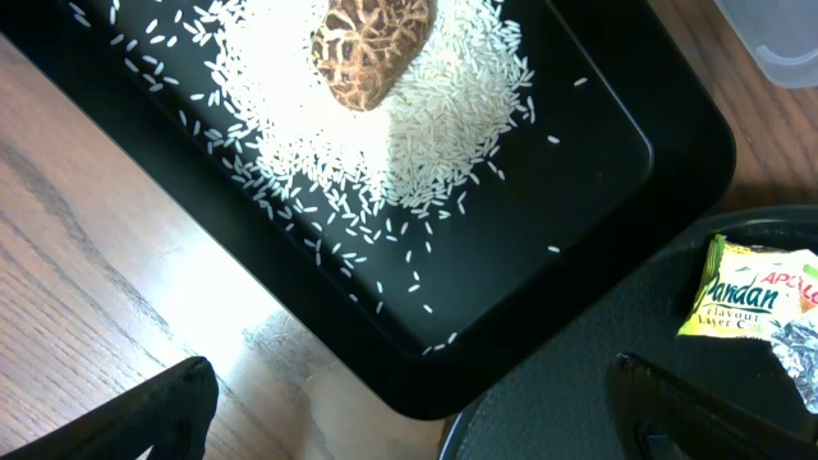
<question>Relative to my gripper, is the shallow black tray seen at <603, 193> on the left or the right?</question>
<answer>Right.</answer>
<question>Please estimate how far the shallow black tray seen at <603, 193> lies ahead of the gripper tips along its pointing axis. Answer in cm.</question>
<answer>12.8 cm.</answer>
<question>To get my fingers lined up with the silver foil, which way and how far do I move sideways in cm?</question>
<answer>Right 21.3 cm.</answer>
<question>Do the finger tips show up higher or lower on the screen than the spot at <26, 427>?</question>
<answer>Higher.</answer>
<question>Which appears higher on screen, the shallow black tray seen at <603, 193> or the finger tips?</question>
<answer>The shallow black tray seen at <603, 193>.</answer>
